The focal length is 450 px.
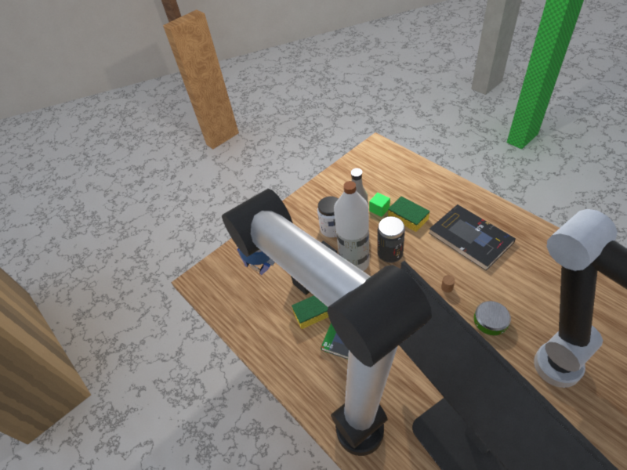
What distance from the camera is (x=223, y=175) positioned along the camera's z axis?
2.632 meters

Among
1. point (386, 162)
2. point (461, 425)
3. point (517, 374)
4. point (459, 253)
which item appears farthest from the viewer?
point (386, 162)

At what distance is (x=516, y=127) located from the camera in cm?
243.9

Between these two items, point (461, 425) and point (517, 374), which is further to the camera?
point (461, 425)

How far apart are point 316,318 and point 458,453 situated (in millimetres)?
454

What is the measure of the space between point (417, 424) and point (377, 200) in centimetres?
66.3

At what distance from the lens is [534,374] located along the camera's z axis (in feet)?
3.478

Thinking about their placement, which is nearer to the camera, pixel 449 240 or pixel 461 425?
pixel 461 425

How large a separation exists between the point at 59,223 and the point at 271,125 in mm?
1373

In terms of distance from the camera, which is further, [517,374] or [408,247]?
[408,247]

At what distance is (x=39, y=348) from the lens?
163.0cm

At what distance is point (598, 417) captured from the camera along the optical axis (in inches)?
38.77

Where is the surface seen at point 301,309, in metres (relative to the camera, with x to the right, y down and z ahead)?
(-0.032, 0.197, 1.196)

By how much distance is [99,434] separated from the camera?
1.742 meters

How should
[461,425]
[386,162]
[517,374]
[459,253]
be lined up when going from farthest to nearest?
[386,162], [459,253], [461,425], [517,374]

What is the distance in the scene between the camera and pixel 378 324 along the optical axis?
47.9 cm

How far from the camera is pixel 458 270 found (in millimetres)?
1265

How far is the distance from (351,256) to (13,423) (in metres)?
1.410

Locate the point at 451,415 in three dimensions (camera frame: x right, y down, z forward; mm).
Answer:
(309, 406, 1011)

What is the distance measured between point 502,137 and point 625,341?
1.742 metres

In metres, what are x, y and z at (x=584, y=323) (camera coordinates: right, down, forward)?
(0.537, 0.175, 0.892)

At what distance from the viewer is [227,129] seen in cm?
279.4

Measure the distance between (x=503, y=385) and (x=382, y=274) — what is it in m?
0.350
